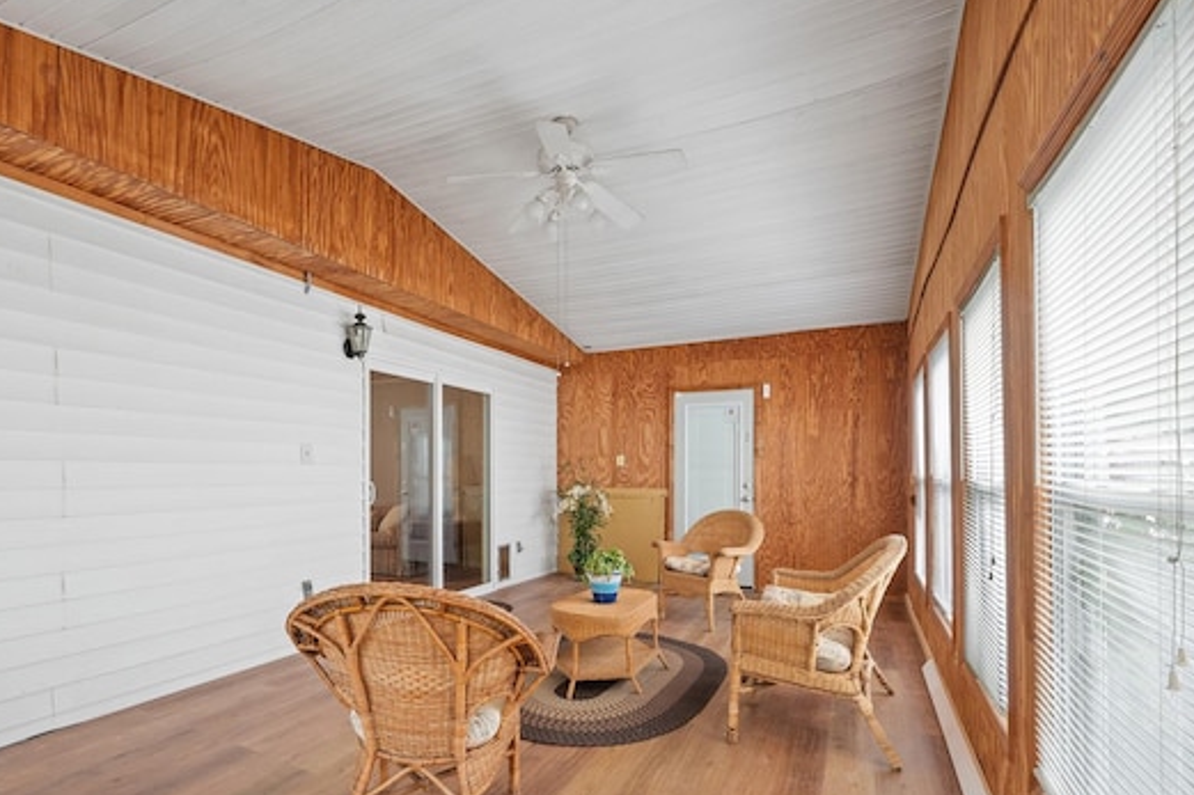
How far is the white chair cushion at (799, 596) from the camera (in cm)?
355.4
